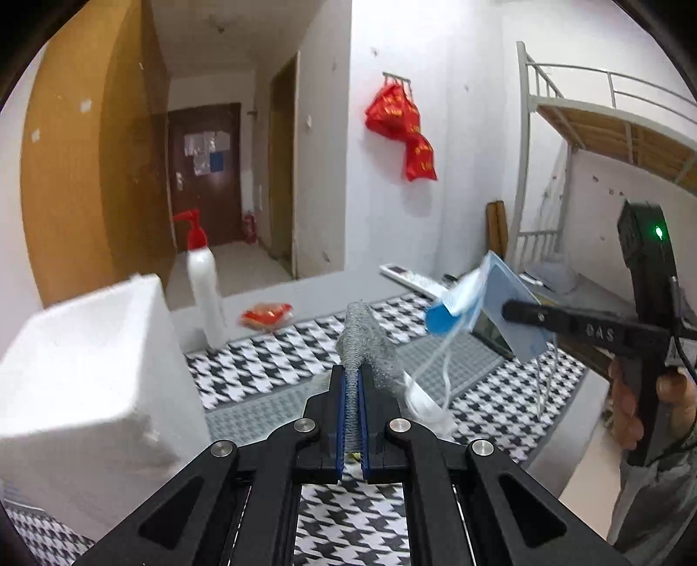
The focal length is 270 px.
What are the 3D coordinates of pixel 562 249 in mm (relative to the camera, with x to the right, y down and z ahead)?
(1717, -438, 1643)

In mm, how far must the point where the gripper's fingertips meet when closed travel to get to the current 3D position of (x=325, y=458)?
65

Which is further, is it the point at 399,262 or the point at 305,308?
the point at 399,262

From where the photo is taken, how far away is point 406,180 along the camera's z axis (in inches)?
58.12

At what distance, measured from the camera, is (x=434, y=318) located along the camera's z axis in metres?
0.17

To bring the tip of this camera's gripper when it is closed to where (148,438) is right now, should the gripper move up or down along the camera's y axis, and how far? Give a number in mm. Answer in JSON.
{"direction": "down", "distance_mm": 29}

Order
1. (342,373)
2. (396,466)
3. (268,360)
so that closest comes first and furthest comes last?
(396,466)
(342,373)
(268,360)

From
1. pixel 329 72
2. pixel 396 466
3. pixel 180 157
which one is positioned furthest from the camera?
pixel 180 157

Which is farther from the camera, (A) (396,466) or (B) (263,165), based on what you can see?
(B) (263,165)

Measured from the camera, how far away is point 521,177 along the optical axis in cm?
103.5

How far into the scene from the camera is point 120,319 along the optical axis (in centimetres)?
17.9

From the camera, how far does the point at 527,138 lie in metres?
0.92

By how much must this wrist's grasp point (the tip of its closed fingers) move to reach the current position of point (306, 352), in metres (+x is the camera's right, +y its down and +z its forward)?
(-0.062, 0.035, 0.242)

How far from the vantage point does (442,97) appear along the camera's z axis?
4.318 feet

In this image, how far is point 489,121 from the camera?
62.94 inches

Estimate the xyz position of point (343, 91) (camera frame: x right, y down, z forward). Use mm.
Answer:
(-38, -1136, 1108)

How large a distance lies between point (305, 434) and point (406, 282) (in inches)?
20.19

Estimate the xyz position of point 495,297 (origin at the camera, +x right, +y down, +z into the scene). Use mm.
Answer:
(126, -5, 209)

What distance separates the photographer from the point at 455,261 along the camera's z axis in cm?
203.4

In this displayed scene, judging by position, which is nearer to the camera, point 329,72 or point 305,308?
point 305,308

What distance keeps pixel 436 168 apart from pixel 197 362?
5.721ft

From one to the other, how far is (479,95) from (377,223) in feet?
4.73

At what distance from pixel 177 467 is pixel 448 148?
198.1 centimetres

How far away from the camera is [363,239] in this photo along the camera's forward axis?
4.956ft

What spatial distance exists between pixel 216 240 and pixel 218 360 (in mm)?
3660

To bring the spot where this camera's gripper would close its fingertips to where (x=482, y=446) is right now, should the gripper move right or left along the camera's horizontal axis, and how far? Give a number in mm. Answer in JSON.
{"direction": "right", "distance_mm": 37}

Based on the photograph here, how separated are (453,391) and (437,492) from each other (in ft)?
0.95
